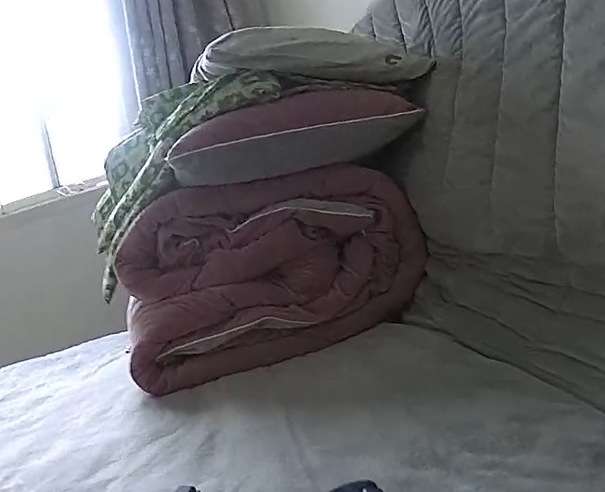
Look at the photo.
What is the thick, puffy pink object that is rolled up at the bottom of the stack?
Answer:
A rolled-up quilt
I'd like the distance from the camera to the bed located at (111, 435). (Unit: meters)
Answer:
0.750 metres.
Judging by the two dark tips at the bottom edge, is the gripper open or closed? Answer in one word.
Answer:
Open
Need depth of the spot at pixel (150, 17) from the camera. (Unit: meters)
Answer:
Around 2.366 metres.
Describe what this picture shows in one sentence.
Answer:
A rolled pink quilt with pillows and a green patterned cloth stacked on top sits on a grey-covered bed near a bright window.
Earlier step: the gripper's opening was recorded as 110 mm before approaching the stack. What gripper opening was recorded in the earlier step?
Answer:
The recorded gripper opening was 110 mm.
